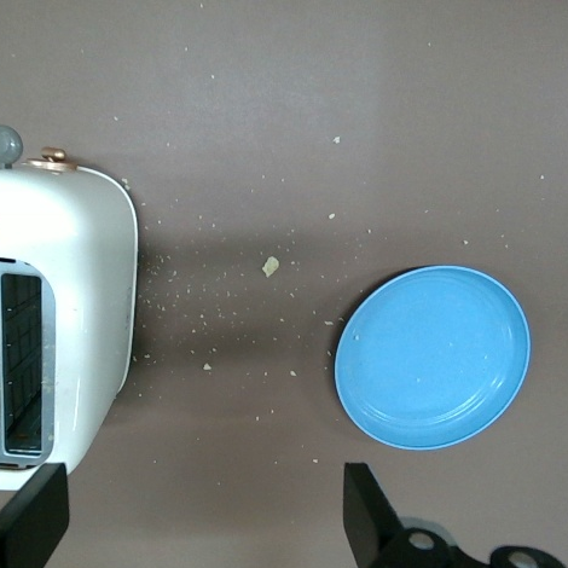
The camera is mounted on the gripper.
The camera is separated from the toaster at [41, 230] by 0.281 m.
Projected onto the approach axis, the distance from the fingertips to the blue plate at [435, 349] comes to 0.318 m.
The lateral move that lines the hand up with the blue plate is 0.215 m right.
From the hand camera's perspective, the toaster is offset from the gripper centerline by 0.091 m up.
